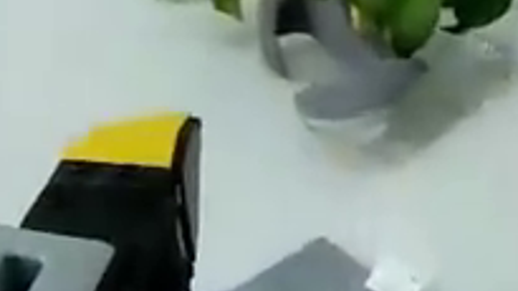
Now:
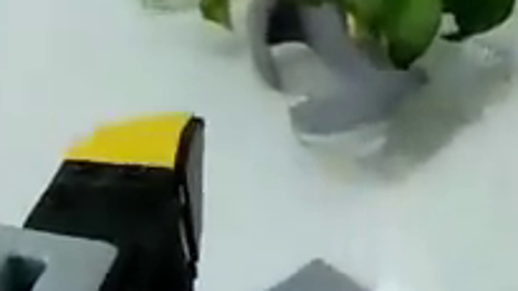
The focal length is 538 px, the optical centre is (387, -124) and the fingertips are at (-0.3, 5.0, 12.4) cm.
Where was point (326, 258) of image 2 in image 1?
[330, 237]
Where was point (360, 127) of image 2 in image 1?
[363, 114]
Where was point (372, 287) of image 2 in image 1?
[371, 263]
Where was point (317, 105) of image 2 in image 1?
[321, 91]
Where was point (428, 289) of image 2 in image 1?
[424, 266]
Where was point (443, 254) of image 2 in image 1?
[441, 237]
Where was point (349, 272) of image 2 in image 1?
[353, 251]
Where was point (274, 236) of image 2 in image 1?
[280, 216]
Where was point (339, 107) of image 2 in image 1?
[343, 94]
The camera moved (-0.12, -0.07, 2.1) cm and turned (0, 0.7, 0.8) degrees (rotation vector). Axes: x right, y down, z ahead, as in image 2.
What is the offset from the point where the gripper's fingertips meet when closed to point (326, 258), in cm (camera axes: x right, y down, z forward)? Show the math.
In image 1: (330, 237)
Lens distortion: too large to triangulate
Depth ≈ 26.6 cm
Right of the camera ≈ -3.7 cm
Down from the camera ≈ 23.3 cm
From the fingertips = (right, down, depth) - fingertips = (-3.7, 23.3, 26.6) - (-0.3, 5.0, 12.4) = (-3.4, 18.3, 14.2) cm
Between the fingers? no
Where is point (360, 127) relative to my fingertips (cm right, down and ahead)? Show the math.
In image 1: (363, 114)
Lens distortion: too large to triangulate
Depth ≈ 35.3 cm
Right of the camera ≈ -2.0 cm
Down from the camera ≈ 17.8 cm
From the fingertips = (right, down, depth) - fingertips = (-2.0, 17.8, 35.3) - (-0.3, 5.0, 12.4) = (-1.7, 12.8, 22.9) cm
Between the fingers? no
